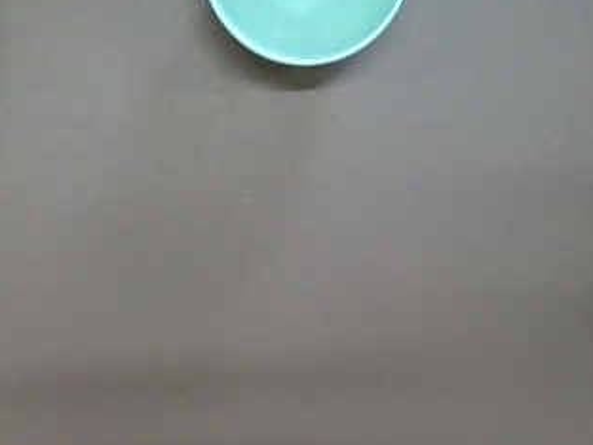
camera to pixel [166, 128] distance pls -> About 53.7 centimetres.
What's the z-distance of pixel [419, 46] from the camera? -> About 56.3 centimetres.
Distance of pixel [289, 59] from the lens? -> About 50.5 centimetres.
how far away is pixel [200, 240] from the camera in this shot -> About 54.1 centimetres.
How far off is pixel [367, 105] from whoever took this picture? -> About 55.8 centimetres.
